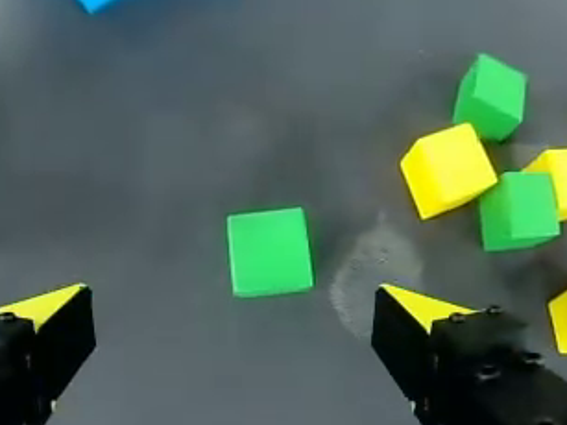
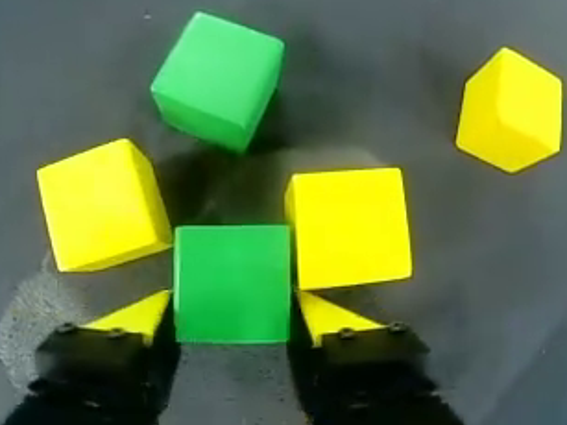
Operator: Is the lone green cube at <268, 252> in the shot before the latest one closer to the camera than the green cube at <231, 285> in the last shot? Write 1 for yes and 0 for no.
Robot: 0
